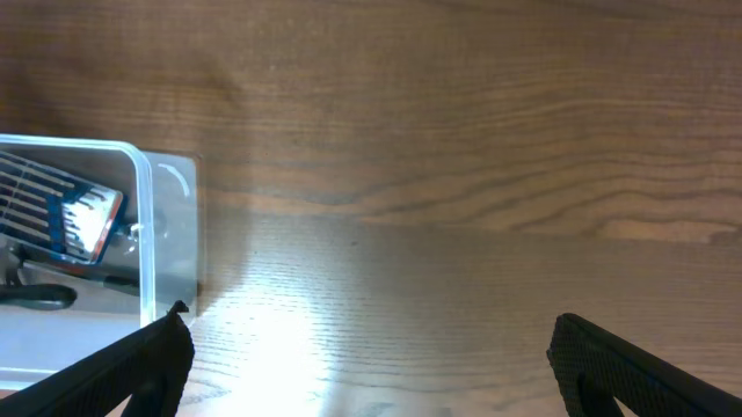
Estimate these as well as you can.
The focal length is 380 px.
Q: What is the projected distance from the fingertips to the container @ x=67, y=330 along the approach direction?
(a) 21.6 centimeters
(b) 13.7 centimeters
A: a
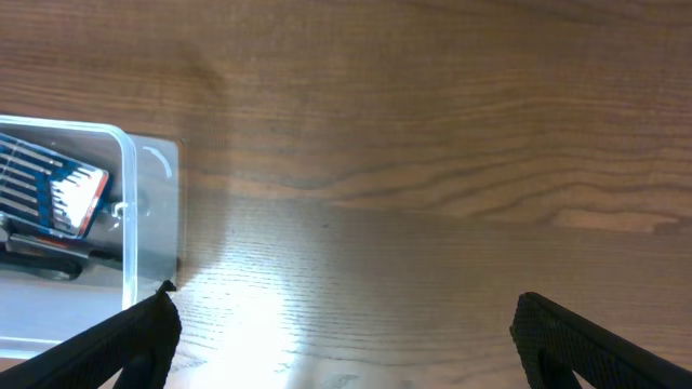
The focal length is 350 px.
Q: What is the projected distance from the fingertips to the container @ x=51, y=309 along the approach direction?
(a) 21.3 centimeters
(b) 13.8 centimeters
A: a
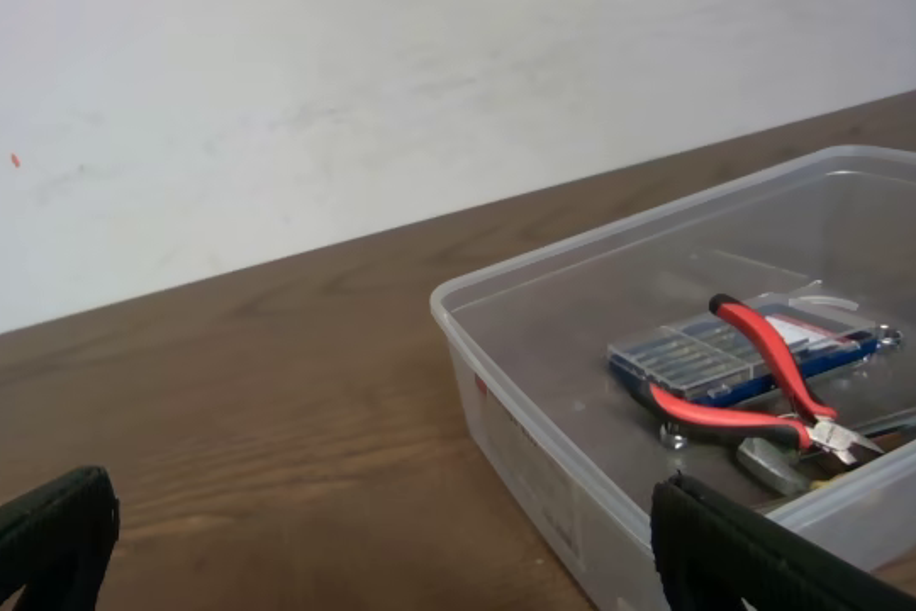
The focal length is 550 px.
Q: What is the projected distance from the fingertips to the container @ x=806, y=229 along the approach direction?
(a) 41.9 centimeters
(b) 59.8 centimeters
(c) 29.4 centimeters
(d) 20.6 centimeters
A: c
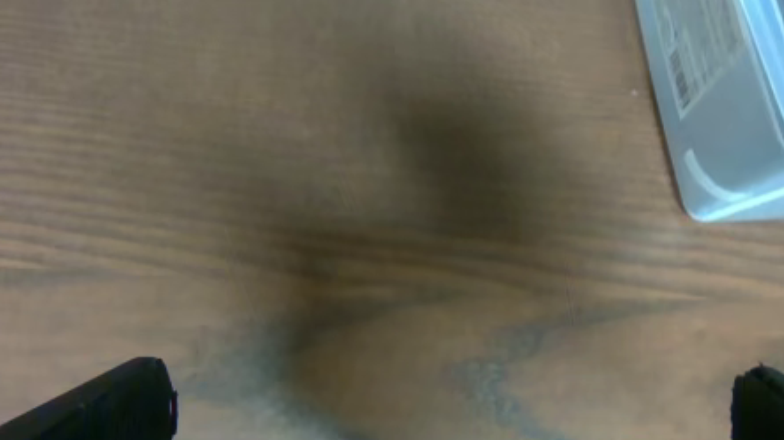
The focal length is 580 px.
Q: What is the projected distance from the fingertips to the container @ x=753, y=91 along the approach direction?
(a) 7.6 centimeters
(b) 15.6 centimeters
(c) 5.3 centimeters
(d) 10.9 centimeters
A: d
